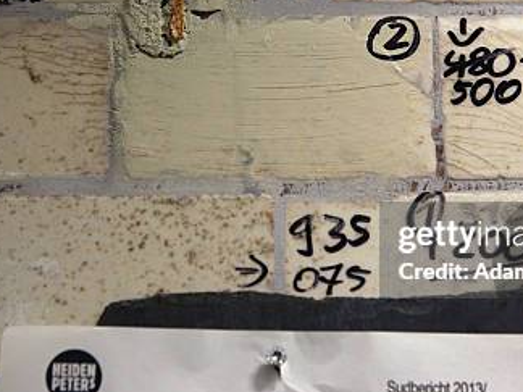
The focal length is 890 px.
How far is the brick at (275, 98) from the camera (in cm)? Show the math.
Opposite edges: (115, 100), (431, 96)
Real size: about 12.5 cm
Size in pixels = sqrt((431 - 115)^2 + (100 - 96)^2) = 316 px
Distance = focal length * real size / size in pixels = 890 * 12.5 / 316 = 35.2 cm
